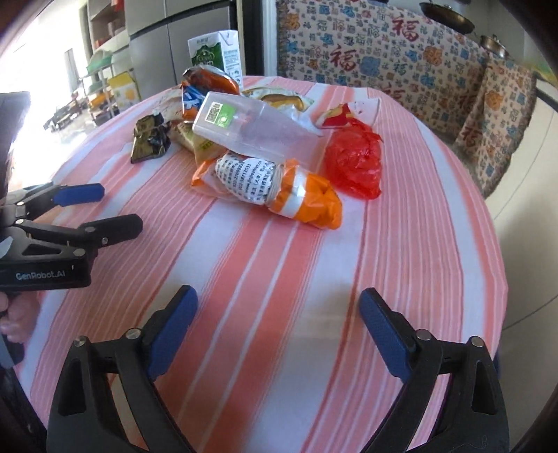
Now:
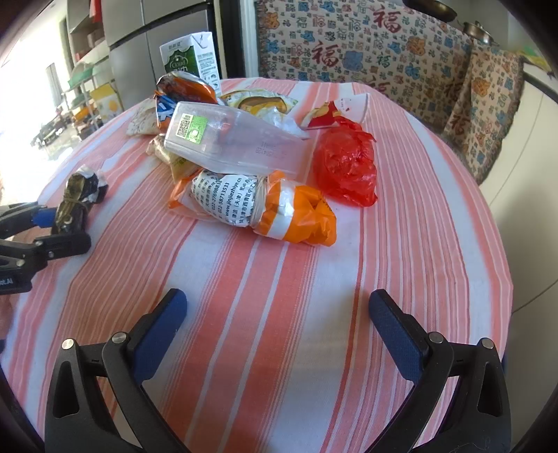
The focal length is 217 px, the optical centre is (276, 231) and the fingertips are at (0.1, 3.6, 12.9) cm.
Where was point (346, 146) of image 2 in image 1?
[355, 143]
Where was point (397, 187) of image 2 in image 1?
[400, 184]
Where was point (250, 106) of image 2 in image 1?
[271, 101]
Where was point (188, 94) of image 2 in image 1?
[213, 86]
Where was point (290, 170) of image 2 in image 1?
[303, 161]
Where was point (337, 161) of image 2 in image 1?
[346, 155]
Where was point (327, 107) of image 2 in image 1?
[341, 108]
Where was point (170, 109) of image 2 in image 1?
[196, 99]
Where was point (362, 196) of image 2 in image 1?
[367, 189]
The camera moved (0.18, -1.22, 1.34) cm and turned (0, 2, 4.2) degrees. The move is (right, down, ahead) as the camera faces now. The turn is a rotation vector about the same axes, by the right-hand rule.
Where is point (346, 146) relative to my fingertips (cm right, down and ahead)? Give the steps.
Match in image 1: (355, 143)
Lens distortion: too large to triangulate
Estimated depth ≈ 14.2 cm
Right of the camera ≈ 5.0 cm
Down from the camera ≈ -6.1 cm
From the fingertips = (right, down, depth) − fingertips = (5.0, -6.1, 14.2) − (0.1, 3.6, 12.9) = (4.9, -9.7, 1.3) cm
Would the fingertips close on that exact spot? no
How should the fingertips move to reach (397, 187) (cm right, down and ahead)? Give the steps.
Match in image 1: (400, 184)
Lens distortion: too large to triangulate
Estimated depth ≈ 15.2 cm
Right of the camera ≈ 9.6 cm
Down from the camera ≈ -3.5 cm
From the fingertips = (right, down, depth) − fingertips = (9.6, -3.5, 15.2) − (0.1, 3.6, 12.9) = (9.5, -7.1, 2.3) cm
Would the fingertips close on that exact spot? no
